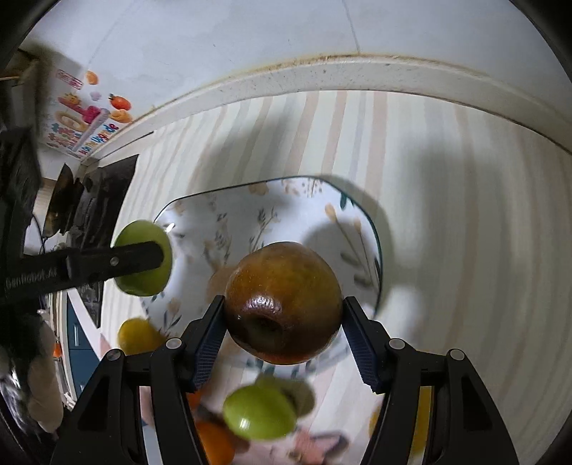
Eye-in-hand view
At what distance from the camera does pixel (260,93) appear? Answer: Around 24.8 cm.
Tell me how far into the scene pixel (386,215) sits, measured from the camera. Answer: Around 16.7 cm.
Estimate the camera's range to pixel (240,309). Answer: Around 9.5 cm.
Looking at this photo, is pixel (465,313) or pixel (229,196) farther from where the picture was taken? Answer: Pixel (229,196).
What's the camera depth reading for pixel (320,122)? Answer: Around 21.1 cm.
